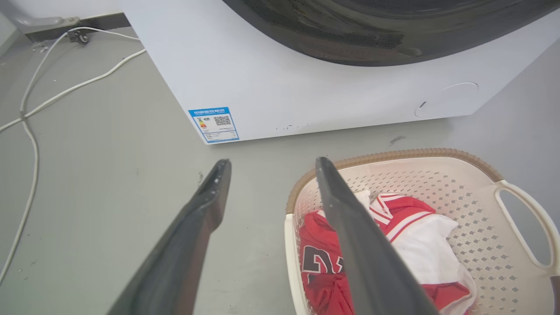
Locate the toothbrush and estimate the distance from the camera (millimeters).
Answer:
I can't spot any toothbrush.
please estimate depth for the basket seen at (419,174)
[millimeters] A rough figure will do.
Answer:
The basket seen at (419,174) sits about 342 millimetres away.
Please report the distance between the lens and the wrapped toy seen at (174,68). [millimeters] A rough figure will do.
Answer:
I can't find the wrapped toy in this picture.
